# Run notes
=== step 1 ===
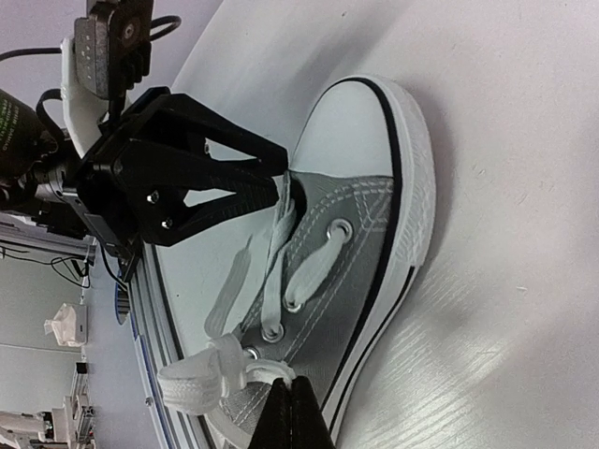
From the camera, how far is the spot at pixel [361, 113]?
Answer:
136 mm
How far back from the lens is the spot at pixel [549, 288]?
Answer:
98 mm
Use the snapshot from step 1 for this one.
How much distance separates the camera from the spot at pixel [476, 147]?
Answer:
132 mm
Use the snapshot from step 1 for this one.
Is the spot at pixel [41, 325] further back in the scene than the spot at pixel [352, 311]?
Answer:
yes
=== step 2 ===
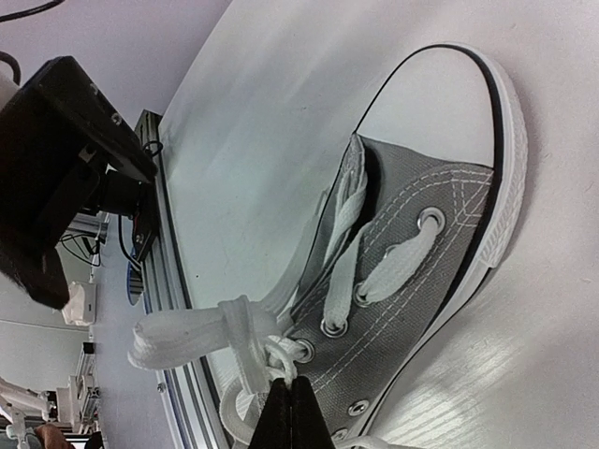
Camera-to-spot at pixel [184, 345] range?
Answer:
91 mm
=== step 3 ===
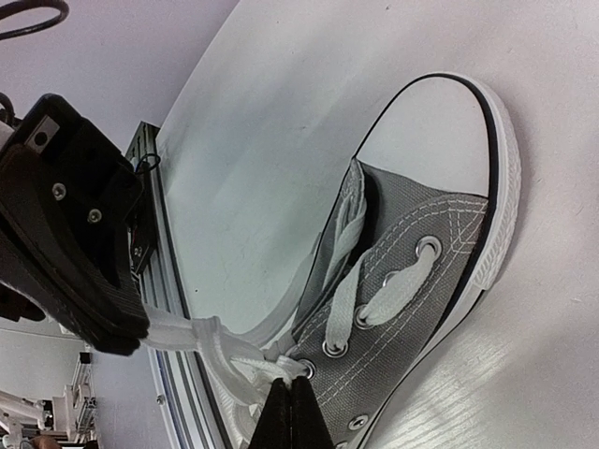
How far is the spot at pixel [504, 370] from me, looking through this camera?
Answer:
110 mm
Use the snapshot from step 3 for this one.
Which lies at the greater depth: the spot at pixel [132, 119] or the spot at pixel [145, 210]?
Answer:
the spot at pixel [132, 119]
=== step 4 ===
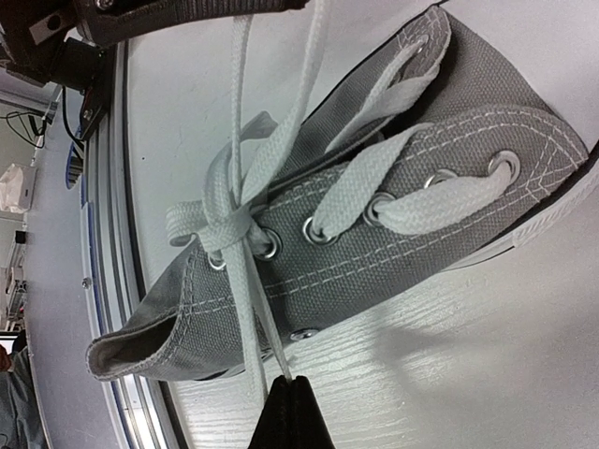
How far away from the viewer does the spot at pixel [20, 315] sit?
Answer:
584 mm
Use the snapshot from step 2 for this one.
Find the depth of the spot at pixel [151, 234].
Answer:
386 mm
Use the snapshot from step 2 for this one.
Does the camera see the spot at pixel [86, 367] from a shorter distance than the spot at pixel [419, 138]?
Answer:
no
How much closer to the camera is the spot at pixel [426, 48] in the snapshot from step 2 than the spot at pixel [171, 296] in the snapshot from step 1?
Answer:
213 mm
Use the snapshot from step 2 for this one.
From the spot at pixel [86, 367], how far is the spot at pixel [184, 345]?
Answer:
825 mm
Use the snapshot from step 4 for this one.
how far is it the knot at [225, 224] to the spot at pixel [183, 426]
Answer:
184 mm
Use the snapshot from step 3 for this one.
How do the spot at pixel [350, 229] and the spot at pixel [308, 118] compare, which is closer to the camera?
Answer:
the spot at pixel [350, 229]
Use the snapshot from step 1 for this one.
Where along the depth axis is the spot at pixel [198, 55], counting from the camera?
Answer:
438 mm
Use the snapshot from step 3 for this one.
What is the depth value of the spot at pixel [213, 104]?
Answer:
381 mm
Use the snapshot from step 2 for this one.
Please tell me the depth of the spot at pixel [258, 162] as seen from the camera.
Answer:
265 mm
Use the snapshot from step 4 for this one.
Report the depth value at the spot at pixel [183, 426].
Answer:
188 mm
